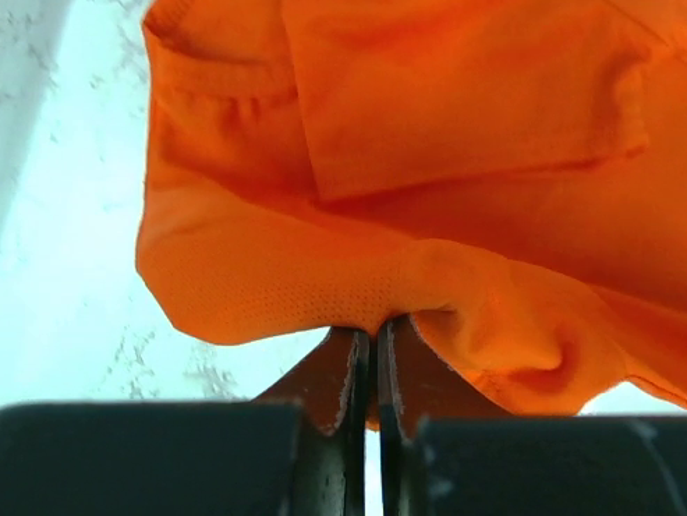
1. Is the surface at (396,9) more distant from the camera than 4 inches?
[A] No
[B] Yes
B
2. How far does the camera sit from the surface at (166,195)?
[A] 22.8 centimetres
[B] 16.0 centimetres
A
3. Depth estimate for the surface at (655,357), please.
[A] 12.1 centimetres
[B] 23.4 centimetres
B
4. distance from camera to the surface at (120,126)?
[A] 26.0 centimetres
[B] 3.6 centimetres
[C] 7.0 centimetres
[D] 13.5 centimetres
A
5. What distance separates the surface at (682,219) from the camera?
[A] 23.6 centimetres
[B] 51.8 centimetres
A
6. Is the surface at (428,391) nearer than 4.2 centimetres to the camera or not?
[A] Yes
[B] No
B
